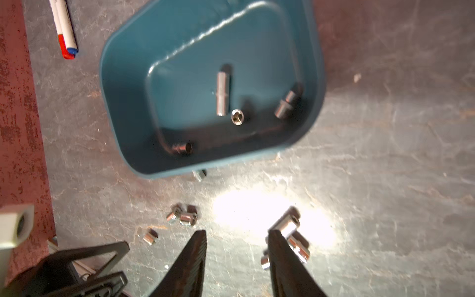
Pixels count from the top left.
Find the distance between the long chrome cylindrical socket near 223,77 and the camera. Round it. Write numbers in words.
Eight inches.

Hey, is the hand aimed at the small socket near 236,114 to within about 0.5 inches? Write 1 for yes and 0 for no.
0

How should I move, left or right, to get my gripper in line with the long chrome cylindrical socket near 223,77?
Left.

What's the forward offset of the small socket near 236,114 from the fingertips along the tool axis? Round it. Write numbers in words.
Five inches.

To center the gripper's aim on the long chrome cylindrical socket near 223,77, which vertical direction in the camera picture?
Up.

